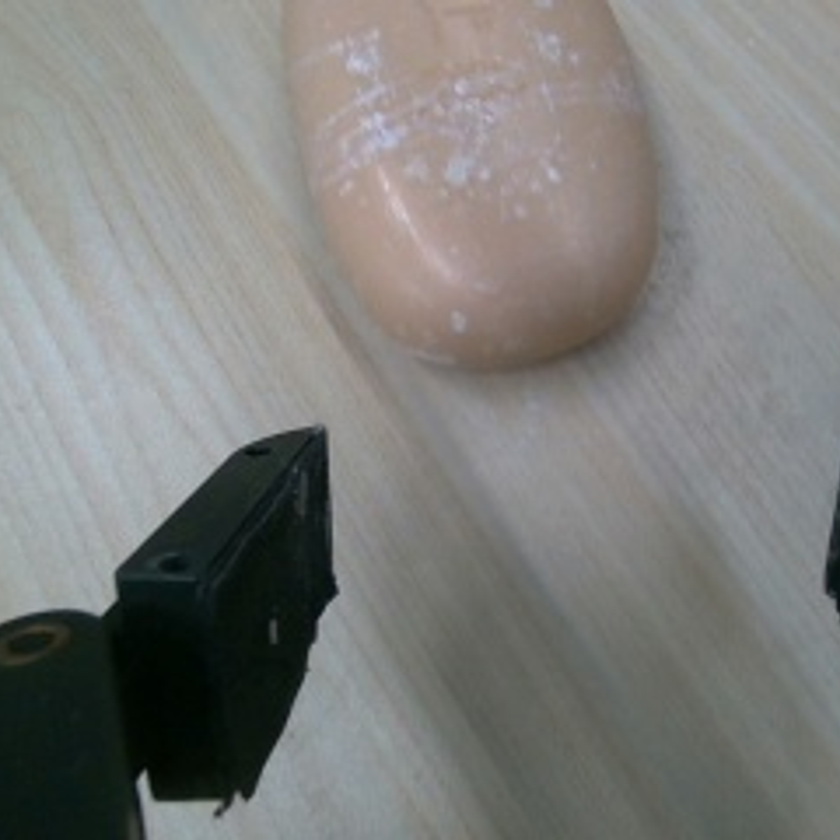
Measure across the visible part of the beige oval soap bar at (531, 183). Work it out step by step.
Actual size ≈ 5.6 cm
Endpoints: (309, 183), (656, 183)
Size in the image = 656 - 309 = 347 px
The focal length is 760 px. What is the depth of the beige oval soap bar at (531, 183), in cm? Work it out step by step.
Depth = focal length * actual size / size in the image = 760 * 5.6 / 347 = 12.3 cm
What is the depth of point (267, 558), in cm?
7.5
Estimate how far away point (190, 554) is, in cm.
6.6
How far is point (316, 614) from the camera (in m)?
0.089
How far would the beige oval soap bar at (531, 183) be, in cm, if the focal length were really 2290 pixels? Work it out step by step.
Depth = focal length * actual size / size in the image = 2290 * 5.6 / 347 = 37.0 cm
